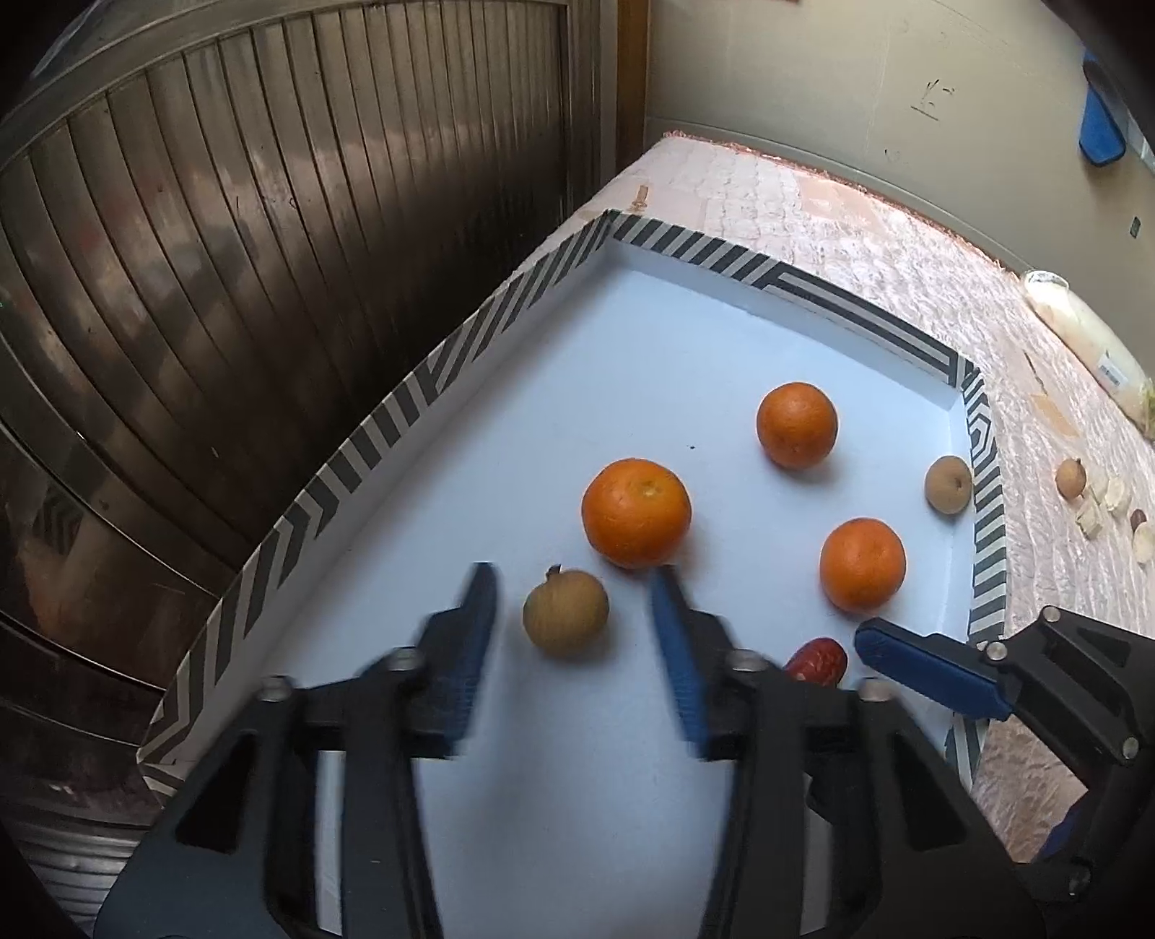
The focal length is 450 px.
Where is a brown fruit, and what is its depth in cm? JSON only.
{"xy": [565, 612], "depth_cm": 11.5}
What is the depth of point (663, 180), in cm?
34.0
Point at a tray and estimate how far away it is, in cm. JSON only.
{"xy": [795, 282], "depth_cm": 19.1}
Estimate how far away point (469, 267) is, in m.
0.394
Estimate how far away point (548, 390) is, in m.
0.186
